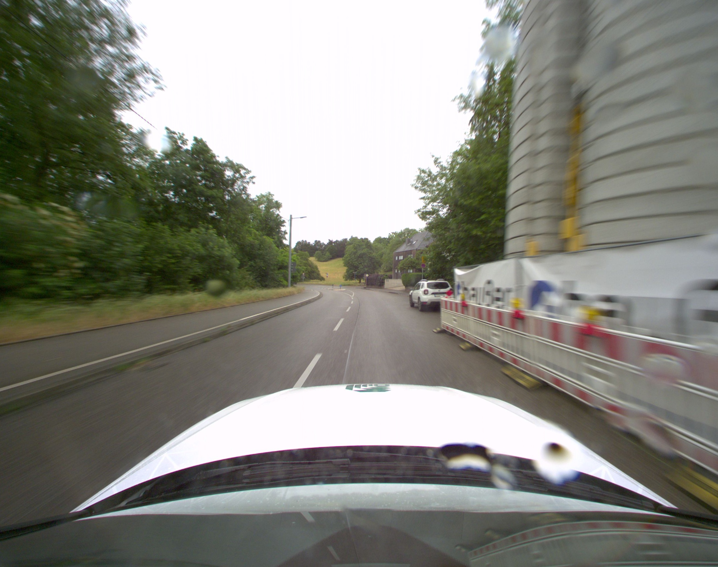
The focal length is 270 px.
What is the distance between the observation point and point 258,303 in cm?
1754

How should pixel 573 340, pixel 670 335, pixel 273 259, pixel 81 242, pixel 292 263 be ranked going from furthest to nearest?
pixel 292 263, pixel 273 259, pixel 81 242, pixel 573 340, pixel 670 335

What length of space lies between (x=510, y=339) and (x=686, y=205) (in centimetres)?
269

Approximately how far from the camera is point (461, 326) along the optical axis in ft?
22.4

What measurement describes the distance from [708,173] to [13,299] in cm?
1386

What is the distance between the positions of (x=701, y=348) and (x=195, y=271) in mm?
18396

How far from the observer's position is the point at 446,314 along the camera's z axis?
788cm

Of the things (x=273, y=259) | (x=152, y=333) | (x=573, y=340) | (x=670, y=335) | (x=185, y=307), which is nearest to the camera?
(x=670, y=335)

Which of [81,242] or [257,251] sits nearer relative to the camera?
[81,242]

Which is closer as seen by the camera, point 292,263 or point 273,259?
point 273,259

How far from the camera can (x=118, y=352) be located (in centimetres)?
555

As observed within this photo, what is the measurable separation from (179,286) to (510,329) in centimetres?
1561

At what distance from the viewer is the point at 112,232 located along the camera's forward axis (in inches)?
389

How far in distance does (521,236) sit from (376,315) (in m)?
8.46

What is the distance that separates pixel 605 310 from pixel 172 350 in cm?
780

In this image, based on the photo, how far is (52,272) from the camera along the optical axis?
797cm

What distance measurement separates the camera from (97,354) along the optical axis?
17.0ft

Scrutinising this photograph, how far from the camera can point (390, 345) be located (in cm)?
651

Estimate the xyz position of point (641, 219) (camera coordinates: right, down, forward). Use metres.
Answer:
(3.33, -0.74, 3.23)

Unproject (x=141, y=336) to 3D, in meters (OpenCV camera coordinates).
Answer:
(-5.76, 1.40, 6.94)

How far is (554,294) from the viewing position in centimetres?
367

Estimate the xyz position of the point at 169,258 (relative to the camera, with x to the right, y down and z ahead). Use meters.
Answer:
(-10.25, -1.21, 14.12)

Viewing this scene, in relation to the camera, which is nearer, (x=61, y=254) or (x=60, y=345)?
(x=60, y=345)
